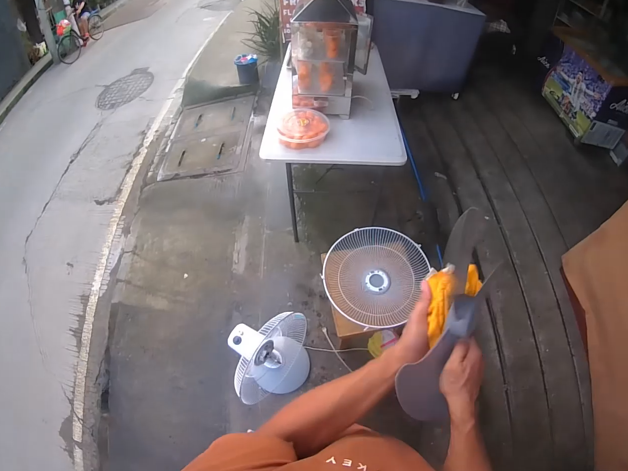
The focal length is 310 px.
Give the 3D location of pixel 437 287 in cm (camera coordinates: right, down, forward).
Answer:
(19.5, 8.5, 45.6)

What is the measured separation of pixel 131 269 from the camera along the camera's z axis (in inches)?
72.54

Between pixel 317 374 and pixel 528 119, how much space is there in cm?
264.1

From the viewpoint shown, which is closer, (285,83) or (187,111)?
(285,83)

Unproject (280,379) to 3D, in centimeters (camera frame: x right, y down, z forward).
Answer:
(-15.4, 63.2, 122.9)

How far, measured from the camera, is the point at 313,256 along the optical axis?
5.662ft

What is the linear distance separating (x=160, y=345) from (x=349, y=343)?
1.054 metres

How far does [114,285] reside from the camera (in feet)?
5.964

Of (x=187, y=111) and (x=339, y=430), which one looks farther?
(x=187, y=111)

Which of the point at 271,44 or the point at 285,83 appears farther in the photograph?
the point at 271,44

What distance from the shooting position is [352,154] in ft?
3.888

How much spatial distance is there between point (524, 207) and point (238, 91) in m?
2.679

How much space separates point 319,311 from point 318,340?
15.6 cm

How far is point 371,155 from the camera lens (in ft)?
3.893

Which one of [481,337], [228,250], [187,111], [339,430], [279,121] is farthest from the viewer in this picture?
[187,111]

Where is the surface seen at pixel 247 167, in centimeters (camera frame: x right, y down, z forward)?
(-49.5, -49.1, 218.2)

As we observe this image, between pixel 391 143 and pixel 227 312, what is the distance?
1223 mm

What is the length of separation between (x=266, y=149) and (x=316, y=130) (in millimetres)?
214

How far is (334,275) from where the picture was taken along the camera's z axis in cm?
117.2

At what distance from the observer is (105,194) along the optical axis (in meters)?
2.263

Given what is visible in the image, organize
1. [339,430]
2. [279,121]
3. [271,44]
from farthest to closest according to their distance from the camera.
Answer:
1. [271,44]
2. [279,121]
3. [339,430]

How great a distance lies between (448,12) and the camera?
163.3 centimetres

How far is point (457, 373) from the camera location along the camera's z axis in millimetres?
401
